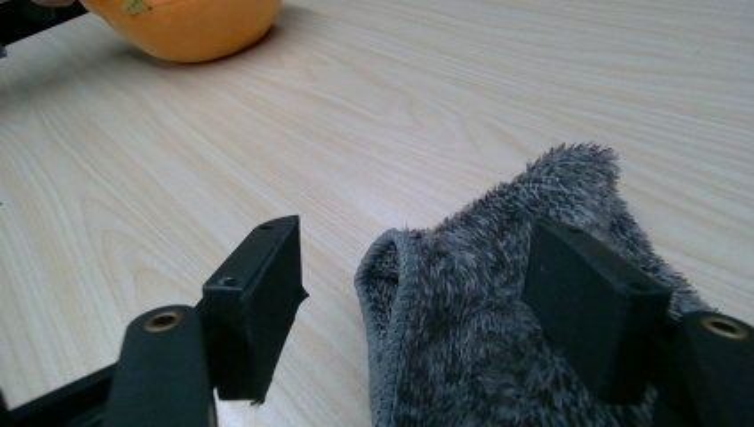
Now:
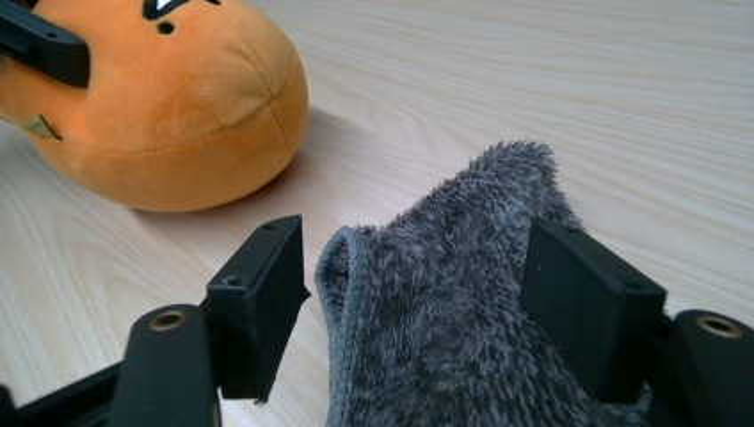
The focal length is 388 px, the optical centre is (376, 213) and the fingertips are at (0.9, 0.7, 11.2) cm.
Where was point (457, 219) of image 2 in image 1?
[512, 226]
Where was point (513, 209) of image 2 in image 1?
[582, 219]
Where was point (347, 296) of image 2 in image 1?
[396, 305]
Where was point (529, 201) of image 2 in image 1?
[598, 212]
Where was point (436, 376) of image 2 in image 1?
[497, 400]
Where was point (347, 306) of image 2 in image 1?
[395, 316]
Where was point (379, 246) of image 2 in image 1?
[431, 252]
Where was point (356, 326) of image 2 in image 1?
[404, 337]
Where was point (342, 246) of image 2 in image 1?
[387, 249]
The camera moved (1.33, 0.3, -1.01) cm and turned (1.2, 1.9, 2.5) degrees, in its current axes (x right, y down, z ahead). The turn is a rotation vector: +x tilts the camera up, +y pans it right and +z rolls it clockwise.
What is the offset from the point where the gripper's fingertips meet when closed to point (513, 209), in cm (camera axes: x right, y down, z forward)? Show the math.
Match in image 1: (582, 219)
Lens distortion: small
Without the rotation = (582, 219) rotated by (-1.2, -1.9, -2.5) degrees = (566, 218)
Shift in x = 566 - 513 = 53 px
Pixels from centre = 566 - 376 = 190 px
Depth = (focal length * move right - pixels from centre * move ahead) / shift = (388 * 1.33 - 190 * (-1.01)) / 53 = (516.04 - (-191.9)) / 53 = 707.94 / 53 = 13.4 cm
Right of the camera = (x - centre x) * depth / focal length = (513 - 376) * 13.4 / 388 = 4.7 cm
Down from the camera = (y - centre y) * depth / focal length = (209 - 213) * 13.4 / 388 = -0.1 cm
From the fingertips = (right, down, depth) - fingertips = (4.7, -0.1, 13.4) - (0.9, 0.7, 11.2) = (3.8, -0.8, 2.2) cm
Between the fingers? no
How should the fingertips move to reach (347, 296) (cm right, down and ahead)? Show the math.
Match in image 1: (396, 305)
Lens distortion: small
Without the rotation = (396, 305) rotated by (-1.2, -1.9, -2.5) degrees = (387, 313)
Shift in x = 387 - 347 = 40 px
Pixels from centre = 387 - 376 = 11 px
Depth = (focal length * move right - pixels from centre * move ahead) / shift = (388 * 1.33 - 11 * (-1.01)) / 40 = (516.04 - (-11.11)) / 40 = 527.15 / 40 = 13.2 cm
Right of the camera = (x - centre x) * depth / focal length = (347 - 376) * 13.2 / 388 = -1.0 cm
Down from the camera = (y - centre y) * depth / focal length = (296 - 213) * 13.2 / 388 = 2.8 cm
From the fingertips = (right, down, depth) - fingertips = (-1.0, 2.8, 13.2) - (0.9, 0.7, 11.2) = (-1.9, 2.1, 2.0) cm
Between the fingers? no
